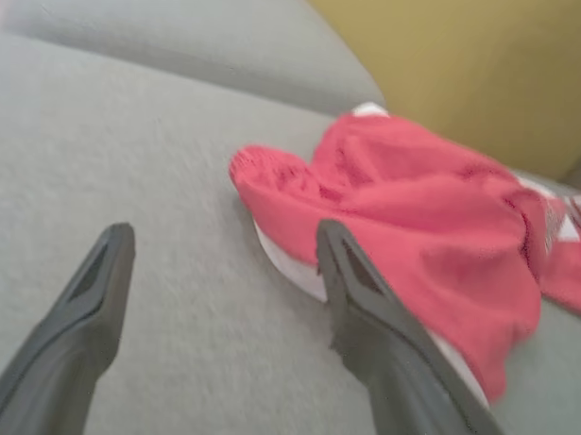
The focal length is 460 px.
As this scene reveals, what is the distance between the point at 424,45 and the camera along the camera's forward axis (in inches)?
29.64

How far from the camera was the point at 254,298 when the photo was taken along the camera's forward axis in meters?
0.229

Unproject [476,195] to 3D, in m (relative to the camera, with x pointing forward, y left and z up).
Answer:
(0.287, -0.108, 0.013)

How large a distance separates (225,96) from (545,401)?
1.016 feet

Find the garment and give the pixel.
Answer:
(421, 222)

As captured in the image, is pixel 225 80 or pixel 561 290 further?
pixel 225 80

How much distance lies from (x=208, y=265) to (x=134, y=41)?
400mm

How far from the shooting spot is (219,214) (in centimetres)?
26.3

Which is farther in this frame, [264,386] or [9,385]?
[264,386]

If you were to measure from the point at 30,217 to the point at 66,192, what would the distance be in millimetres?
26

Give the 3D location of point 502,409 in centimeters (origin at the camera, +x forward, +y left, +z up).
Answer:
(25.3, -10.6, -9.7)

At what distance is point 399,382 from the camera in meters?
0.071

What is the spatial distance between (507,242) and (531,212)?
5.4 centimetres

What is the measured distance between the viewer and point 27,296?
0.176 m

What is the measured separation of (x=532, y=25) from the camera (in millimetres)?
632

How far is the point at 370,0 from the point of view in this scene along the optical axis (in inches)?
35.10

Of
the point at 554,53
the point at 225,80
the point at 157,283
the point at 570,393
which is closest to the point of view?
the point at 157,283

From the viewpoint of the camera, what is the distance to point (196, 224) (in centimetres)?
24.8
